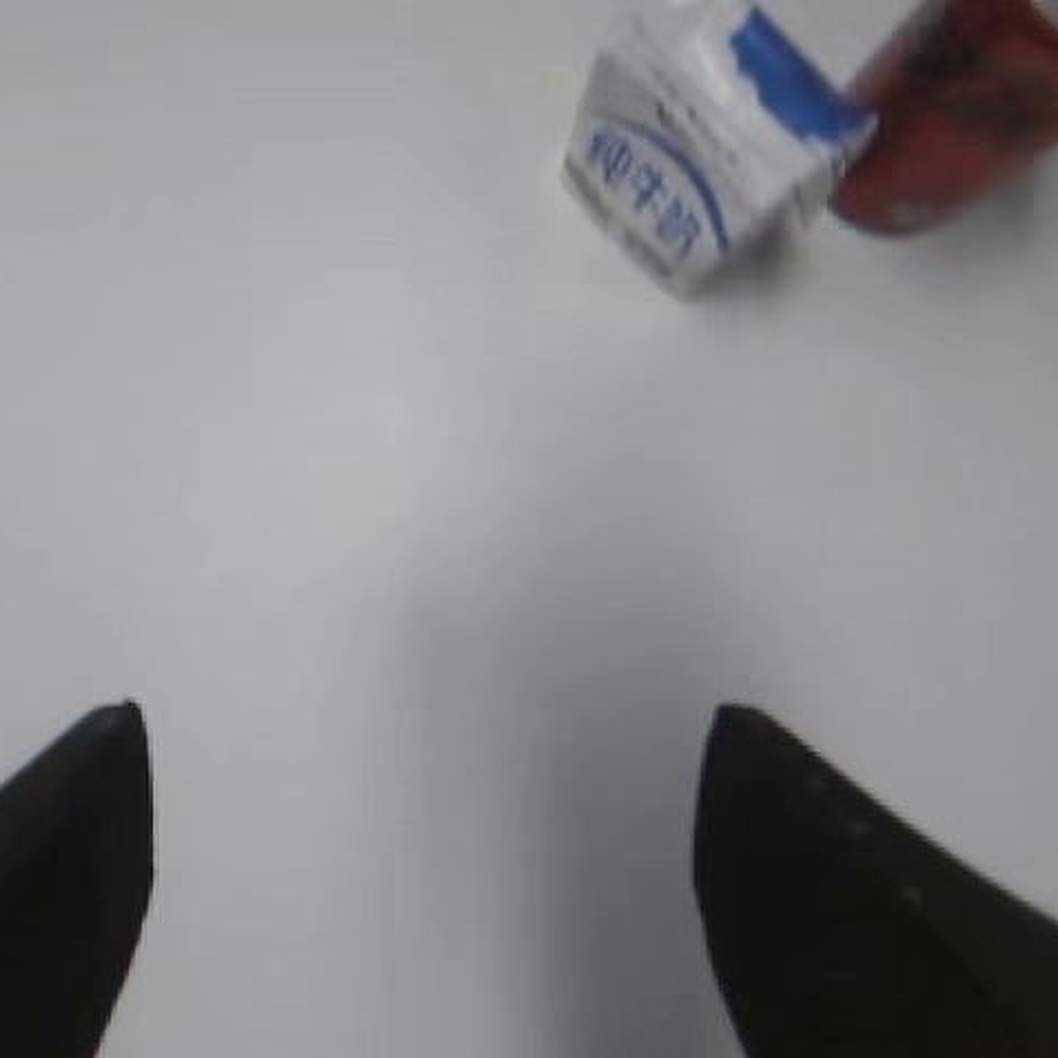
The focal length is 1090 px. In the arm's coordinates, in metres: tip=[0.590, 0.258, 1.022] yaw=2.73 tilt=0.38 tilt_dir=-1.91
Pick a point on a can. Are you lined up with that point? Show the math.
Can: pixel (983, 83)
Spot straight below the gripper: (428, 612)
Error right in the image ≈ 0.132 m
Error up in the image ≈ 0.138 m
Image right, in the arm's axes = (cos(yaw), sin(yaw)) = (cos(2.73), sin(2.73)) = (-0.916, 0.400)
Image up, in the arm's axes = (-sin(yaw), cos(yaw)) = (-0.400, -0.916)
Move = error right × image right + error up × image up = 0.132 × (-0.916, 0.400) + 0.138 × (-0.400, -0.916) = (-0.176, -0.074) m
Target = tip + move = (0.590, 0.258) + (-0.176, -0.074) = (0.414, 0.184) m
Length of the move = √((-0.176)² + (-0.074)²) = 0.191 m
Lined up (within 0.02 m)? 0.191 ≥ 0.02, so no
